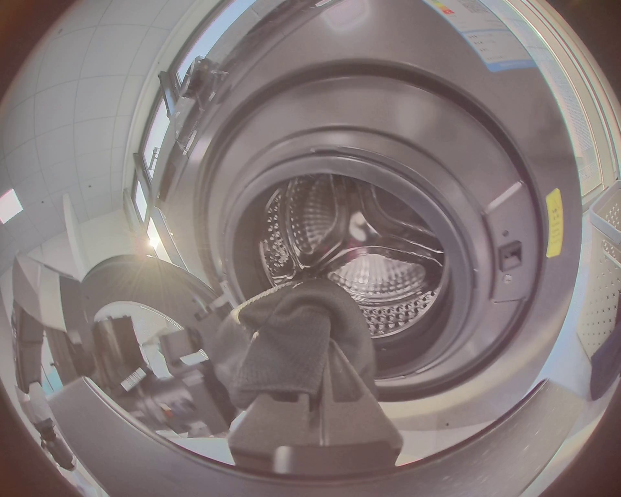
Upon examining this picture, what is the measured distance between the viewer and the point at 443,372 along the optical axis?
15.4cm

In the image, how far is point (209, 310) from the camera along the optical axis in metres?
0.255

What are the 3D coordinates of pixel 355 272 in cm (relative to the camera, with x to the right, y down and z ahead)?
(13.1, 7.2, 48.8)

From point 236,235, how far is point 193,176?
11.0 centimetres

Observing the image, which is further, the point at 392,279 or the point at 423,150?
the point at 392,279

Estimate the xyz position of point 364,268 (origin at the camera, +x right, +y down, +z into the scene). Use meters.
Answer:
(0.153, 0.060, 0.471)

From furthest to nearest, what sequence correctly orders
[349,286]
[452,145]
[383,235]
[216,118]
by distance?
1. [349,286]
2. [383,235]
3. [216,118]
4. [452,145]

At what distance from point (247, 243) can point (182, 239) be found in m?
0.171

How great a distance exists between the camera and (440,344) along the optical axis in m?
0.141

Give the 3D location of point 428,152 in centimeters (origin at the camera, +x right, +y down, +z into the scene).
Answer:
(8.4, -6.8, 9.5)

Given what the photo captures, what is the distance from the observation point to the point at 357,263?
47.8cm

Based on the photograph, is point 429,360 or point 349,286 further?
point 349,286

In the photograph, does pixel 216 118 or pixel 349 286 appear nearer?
pixel 216 118

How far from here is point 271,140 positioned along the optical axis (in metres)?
0.144

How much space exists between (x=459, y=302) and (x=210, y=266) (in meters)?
0.364

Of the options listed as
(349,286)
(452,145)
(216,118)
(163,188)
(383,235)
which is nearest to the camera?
(452,145)

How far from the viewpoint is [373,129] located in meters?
0.106

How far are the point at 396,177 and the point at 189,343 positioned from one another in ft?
0.720

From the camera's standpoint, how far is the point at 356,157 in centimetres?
11.4

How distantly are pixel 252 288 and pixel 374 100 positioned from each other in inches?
11.84

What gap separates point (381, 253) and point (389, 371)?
298 mm

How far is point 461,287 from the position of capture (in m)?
0.112

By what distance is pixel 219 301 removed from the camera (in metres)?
0.275
